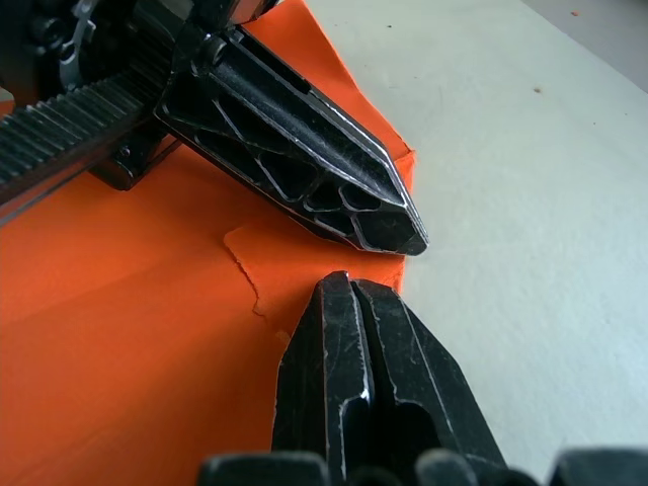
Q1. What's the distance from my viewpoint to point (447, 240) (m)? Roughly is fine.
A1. 0.12 m.

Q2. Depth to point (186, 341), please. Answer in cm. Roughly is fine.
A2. 9 cm.

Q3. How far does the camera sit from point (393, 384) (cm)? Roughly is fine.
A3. 6 cm.

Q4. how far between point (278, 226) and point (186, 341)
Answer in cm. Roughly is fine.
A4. 4 cm.

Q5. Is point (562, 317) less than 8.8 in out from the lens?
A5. Yes.

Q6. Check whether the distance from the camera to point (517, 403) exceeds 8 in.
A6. No.

